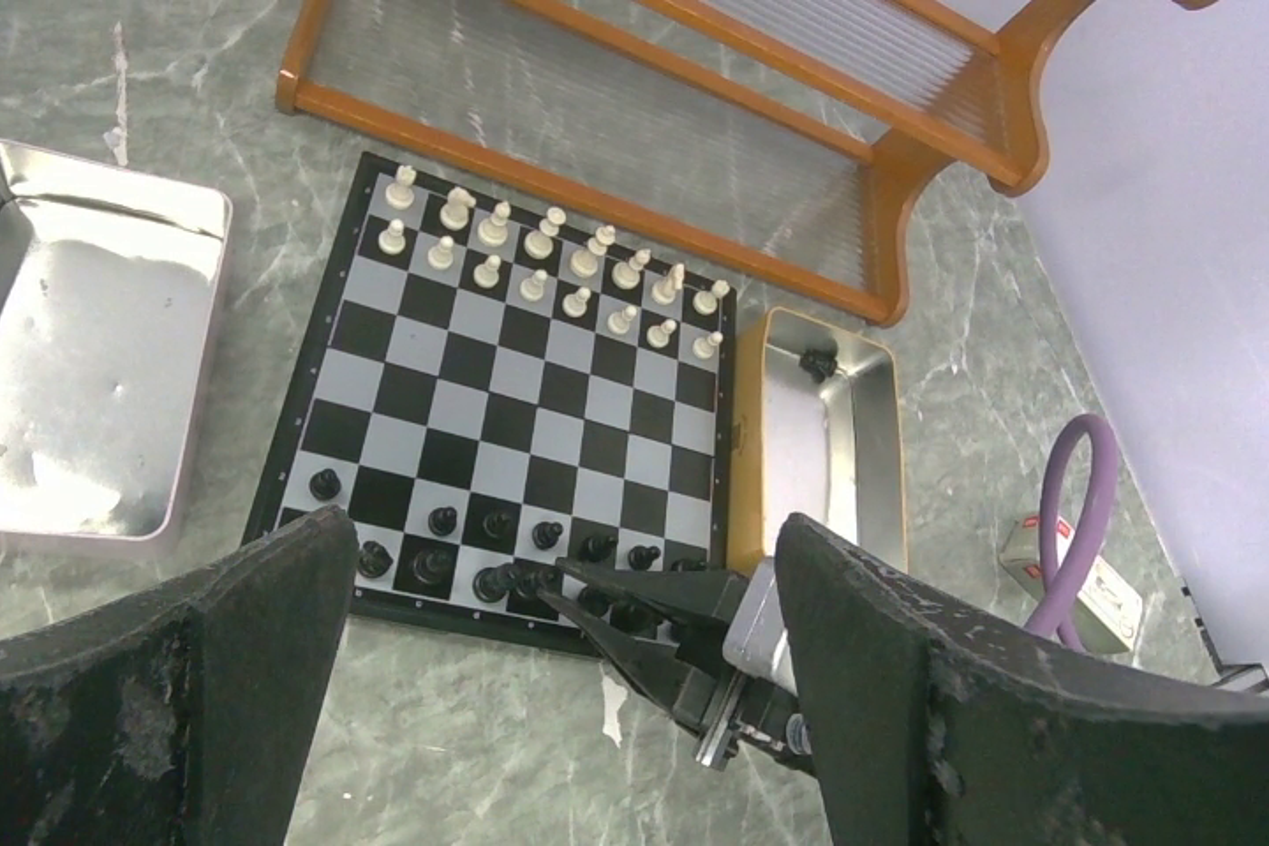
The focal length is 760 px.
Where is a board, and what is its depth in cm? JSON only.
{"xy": [473, 404], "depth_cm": 45.5}
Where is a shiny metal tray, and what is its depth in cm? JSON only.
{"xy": [27, 441], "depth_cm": 36.8}
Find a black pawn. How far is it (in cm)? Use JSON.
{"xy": [323, 483], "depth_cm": 39.4}
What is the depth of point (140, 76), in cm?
45.7
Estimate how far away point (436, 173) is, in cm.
51.6
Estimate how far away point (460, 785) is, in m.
0.396
